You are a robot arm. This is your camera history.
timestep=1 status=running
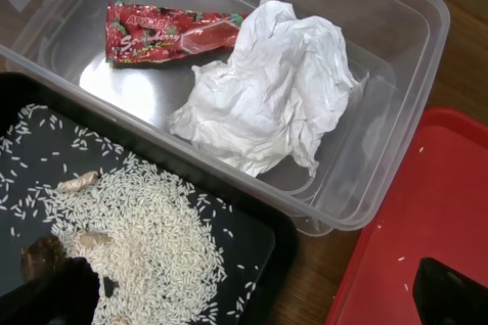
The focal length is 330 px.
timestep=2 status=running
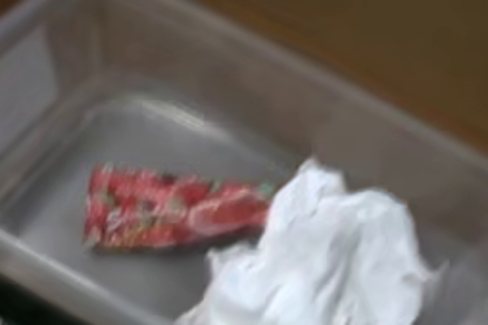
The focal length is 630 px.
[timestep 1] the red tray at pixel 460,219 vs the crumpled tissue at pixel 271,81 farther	The red tray
